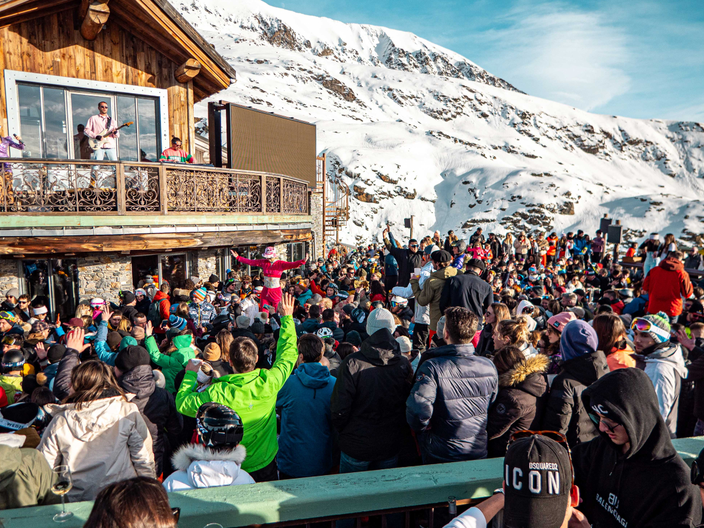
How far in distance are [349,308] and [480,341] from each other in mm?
2838

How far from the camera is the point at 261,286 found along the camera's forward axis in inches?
389

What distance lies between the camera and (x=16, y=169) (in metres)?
8.53

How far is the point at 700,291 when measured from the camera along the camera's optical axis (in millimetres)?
10672

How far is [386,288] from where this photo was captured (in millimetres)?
11738

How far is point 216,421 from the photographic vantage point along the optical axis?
2541 millimetres

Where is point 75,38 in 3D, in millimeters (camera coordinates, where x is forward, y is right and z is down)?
(10335, -6486, -5293)

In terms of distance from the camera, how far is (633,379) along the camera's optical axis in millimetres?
2139

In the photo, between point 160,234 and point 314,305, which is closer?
point 314,305

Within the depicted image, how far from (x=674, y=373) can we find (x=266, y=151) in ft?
47.1

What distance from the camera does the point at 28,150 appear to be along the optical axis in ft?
32.2

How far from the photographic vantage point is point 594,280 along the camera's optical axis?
1484 centimetres

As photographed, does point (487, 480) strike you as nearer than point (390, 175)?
Yes

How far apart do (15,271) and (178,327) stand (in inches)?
226

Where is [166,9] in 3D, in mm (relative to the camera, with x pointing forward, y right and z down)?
(10247, -4275, -5851)

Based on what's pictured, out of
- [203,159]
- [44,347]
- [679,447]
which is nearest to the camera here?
[679,447]

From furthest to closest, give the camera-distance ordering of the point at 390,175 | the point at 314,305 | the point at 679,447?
1. the point at 390,175
2. the point at 314,305
3. the point at 679,447

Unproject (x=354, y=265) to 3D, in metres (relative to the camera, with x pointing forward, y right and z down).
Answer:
(17.57, 0.04, 0.05)

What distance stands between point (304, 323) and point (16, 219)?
5869 millimetres

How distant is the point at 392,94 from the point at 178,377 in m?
79.1

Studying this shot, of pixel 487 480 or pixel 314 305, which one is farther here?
pixel 314 305

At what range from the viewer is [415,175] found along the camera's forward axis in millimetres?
46608

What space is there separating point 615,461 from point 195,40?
12106 millimetres
